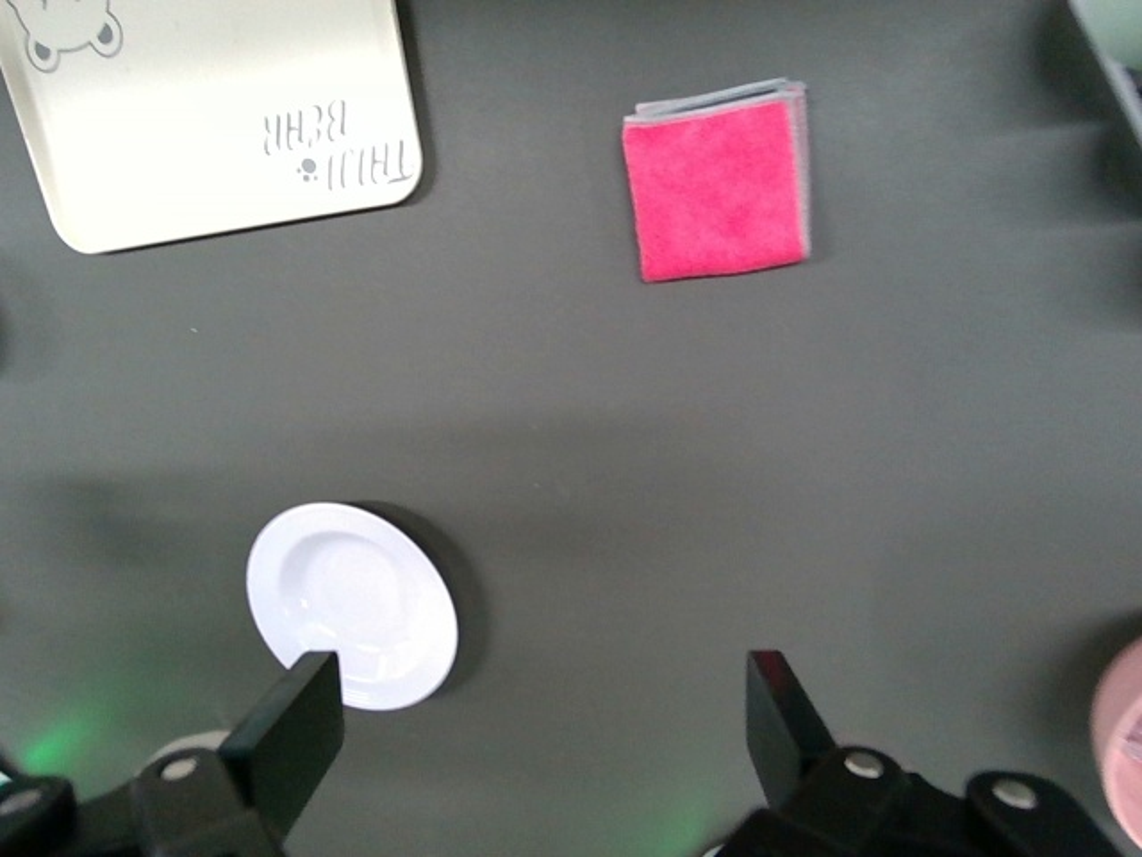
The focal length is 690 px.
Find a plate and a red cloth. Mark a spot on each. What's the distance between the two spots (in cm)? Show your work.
Plate: pixel (339, 581), depth ≈ 67.0 cm
Red cloth: pixel (719, 174), depth ≈ 48.8 cm
Offset across the image ≈ 46.7 cm
Depth offset = 67.0 - 48.8 = 18.2 cm
Total distance = √(offset across the image² + depth offset²) = √(46.7² + 18.2²) = 50.1 cm
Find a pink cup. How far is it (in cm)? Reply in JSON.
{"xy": [1116, 713], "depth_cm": 45.7}
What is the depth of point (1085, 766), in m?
0.548
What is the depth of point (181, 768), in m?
0.106
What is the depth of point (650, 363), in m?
0.549
